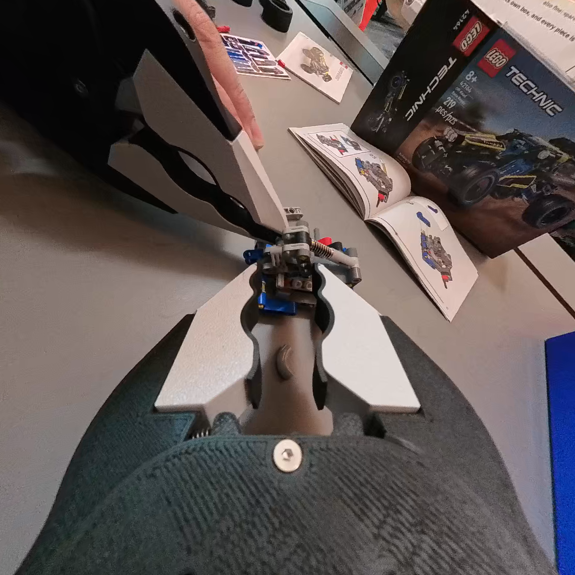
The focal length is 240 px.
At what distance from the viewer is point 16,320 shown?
0.381ft

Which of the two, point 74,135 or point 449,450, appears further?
point 74,135

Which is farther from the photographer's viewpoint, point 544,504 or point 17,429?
point 544,504

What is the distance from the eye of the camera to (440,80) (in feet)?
0.802

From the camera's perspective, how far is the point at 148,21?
8.3 centimetres

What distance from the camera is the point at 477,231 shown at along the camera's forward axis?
0.307 metres

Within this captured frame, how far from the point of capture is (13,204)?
13.7 centimetres

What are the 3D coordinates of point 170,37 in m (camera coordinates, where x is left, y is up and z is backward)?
(0.041, 0.088, -0.085)

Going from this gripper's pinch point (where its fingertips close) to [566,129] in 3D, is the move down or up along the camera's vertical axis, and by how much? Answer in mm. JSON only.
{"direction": "up", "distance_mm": 129}

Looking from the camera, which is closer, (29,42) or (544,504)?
(29,42)

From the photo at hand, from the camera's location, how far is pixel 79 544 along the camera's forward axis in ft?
0.127

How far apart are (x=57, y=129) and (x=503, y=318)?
410mm

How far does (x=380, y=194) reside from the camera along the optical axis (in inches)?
10.37

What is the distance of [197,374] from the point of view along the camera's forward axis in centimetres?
7.1

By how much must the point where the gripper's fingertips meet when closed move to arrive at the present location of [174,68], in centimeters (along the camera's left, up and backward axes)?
(4.3, 6.9, 6.1)

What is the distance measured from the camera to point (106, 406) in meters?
0.063

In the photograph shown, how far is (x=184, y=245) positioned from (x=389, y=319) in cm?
13.9

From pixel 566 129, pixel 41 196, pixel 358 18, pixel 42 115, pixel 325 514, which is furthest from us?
pixel 358 18

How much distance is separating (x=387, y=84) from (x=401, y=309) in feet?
0.837

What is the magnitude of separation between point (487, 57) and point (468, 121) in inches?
1.90

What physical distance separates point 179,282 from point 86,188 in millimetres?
86

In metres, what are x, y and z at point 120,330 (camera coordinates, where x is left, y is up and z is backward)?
(0.091, -0.023, -0.131)

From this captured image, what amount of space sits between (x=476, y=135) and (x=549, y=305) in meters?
0.262

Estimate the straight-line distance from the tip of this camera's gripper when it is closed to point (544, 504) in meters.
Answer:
0.275

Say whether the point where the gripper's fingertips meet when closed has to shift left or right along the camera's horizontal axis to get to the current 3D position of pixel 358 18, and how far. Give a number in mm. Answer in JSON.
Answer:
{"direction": "right", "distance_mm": 619}

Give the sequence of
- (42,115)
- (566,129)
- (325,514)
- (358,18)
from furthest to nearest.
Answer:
1. (358,18)
2. (566,129)
3. (42,115)
4. (325,514)

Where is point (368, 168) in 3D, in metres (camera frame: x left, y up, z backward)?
(-0.090, 0.132, -0.268)
